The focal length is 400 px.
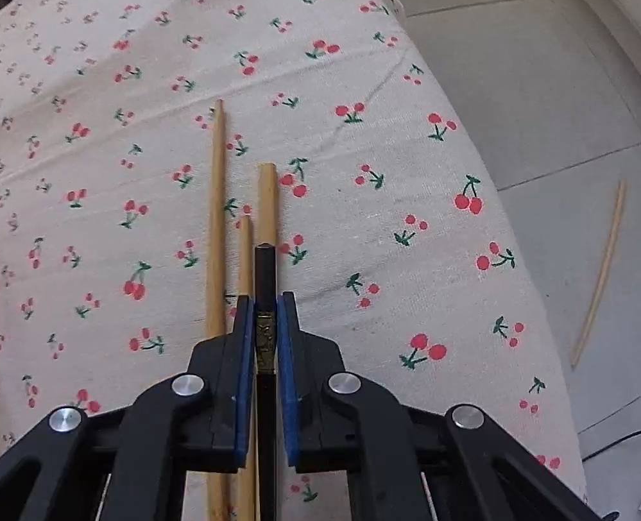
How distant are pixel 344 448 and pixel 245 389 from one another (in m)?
0.025

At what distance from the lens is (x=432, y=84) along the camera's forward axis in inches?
7.03

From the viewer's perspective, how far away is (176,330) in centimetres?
16.1

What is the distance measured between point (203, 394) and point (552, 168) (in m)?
0.486

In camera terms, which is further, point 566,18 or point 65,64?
point 566,18

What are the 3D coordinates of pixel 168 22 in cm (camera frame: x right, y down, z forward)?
(-9.2, -14.7, 20.0)

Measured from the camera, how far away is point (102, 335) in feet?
0.539

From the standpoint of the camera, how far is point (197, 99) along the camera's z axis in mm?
189

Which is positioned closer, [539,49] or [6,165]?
[6,165]

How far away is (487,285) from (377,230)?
0.051 meters

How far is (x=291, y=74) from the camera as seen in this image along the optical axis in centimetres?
18.5

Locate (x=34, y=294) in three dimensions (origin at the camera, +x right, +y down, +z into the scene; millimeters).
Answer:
(-154, 24, 175)

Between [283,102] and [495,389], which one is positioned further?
[283,102]

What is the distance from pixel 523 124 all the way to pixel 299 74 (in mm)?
382

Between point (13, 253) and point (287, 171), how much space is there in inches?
6.77

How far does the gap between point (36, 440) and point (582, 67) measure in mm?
677

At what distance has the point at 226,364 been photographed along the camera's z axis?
89 mm

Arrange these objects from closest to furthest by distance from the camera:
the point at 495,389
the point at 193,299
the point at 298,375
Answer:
the point at 298,375, the point at 495,389, the point at 193,299

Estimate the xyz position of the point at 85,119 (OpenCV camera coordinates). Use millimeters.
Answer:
(-140, -83, 196)

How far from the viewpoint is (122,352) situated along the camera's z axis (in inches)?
6.34

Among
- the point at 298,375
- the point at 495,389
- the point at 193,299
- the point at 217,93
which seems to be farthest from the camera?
the point at 217,93

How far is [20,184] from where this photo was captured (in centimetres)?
19.5

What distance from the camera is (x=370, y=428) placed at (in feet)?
0.227
